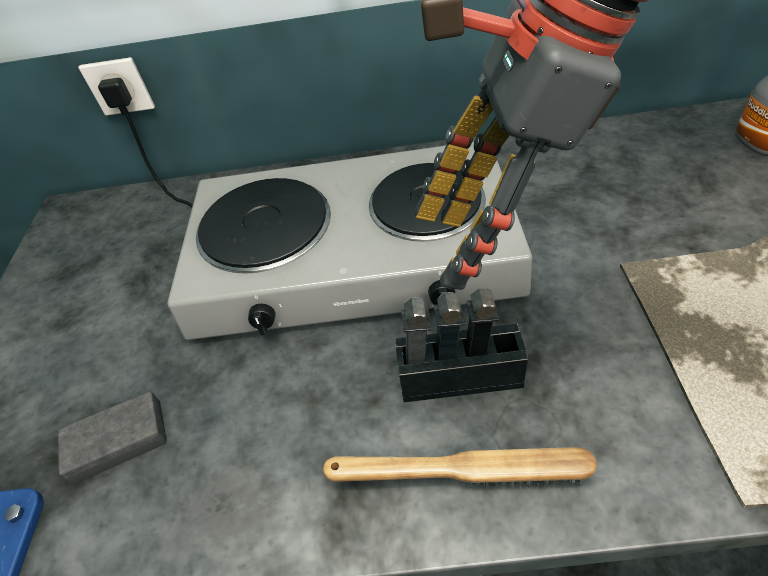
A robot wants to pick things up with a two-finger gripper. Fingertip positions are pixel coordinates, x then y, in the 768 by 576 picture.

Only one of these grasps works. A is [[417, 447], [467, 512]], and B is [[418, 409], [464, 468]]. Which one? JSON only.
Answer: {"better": "A", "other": "finger_hits_object"}

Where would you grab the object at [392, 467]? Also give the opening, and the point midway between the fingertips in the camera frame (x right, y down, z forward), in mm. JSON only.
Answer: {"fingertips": [[441, 453], [487, 506]], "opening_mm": 70, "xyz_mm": [81, 195, 543]}

